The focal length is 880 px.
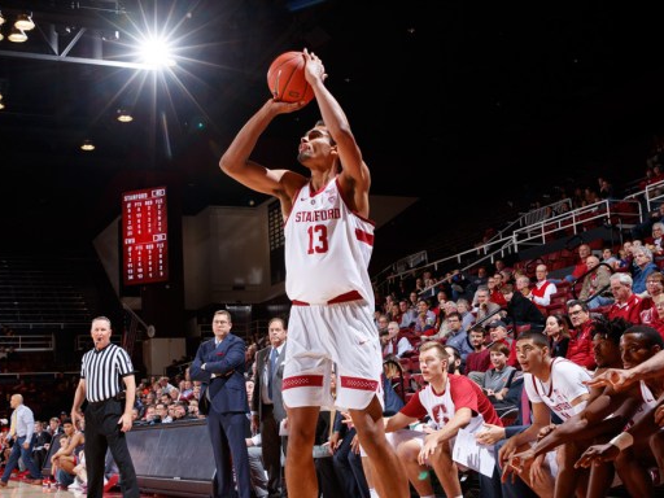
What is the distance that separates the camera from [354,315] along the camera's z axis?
12.0 ft

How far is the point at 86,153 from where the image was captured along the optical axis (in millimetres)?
20582

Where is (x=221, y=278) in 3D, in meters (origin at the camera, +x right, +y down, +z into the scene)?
(-3.23, 0.85, 25.41)

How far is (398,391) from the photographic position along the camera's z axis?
8.52 meters

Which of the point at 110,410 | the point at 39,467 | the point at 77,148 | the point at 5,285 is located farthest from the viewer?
the point at 5,285

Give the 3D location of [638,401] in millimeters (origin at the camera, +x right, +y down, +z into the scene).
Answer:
(1452, 723, 4235)

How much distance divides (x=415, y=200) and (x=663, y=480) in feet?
62.7

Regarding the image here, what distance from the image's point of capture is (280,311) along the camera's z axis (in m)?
23.3

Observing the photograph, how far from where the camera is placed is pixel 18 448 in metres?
13.6

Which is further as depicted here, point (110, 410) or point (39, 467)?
point (39, 467)

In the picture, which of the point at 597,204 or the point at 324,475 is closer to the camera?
the point at 324,475

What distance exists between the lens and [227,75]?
51.5 ft

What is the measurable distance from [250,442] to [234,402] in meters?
1.01

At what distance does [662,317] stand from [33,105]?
46.1ft

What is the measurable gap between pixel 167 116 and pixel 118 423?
1270 cm

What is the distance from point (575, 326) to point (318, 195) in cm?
479

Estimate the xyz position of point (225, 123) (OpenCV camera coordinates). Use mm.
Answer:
(-2141, -2503, 17483)

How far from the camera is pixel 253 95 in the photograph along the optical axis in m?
16.4

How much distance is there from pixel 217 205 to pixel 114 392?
1906 cm

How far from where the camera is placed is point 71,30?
13554 mm

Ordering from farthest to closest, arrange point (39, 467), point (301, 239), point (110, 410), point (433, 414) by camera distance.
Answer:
point (39, 467), point (110, 410), point (433, 414), point (301, 239)

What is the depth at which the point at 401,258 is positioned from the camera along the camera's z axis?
21.9 metres

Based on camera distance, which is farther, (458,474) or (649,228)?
(649,228)
